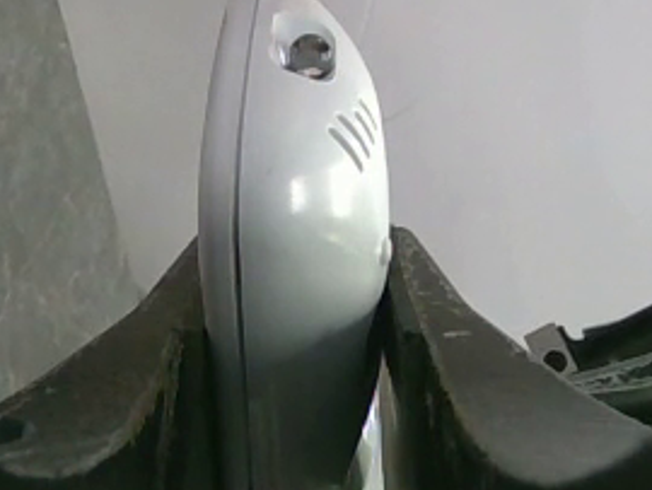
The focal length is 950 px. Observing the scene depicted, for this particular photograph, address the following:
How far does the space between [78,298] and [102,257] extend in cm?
7.6

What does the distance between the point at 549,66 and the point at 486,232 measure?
0.15 meters

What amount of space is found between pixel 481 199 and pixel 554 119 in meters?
0.09

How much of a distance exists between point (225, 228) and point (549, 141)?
2.481 ft

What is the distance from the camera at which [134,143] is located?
0.81 meters

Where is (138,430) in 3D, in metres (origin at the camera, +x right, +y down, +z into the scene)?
(-0.015, 0.014, 0.077)

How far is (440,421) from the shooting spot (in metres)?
0.08

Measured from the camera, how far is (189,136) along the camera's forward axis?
2.658 ft

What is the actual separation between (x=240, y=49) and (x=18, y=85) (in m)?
0.56

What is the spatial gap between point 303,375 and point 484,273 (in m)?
0.76

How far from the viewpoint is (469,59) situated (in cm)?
79.7

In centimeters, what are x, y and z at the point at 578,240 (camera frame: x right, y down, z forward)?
(22.2, -0.6, 84.0)

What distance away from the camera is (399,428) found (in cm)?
10.7

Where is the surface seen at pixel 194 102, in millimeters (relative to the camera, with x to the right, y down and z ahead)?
(-113, -123, 803)

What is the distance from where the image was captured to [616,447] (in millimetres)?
73

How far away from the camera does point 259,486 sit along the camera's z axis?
105 millimetres

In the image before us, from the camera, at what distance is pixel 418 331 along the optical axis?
4.09 inches

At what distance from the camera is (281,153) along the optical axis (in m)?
0.09

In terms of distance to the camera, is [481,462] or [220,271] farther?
[220,271]
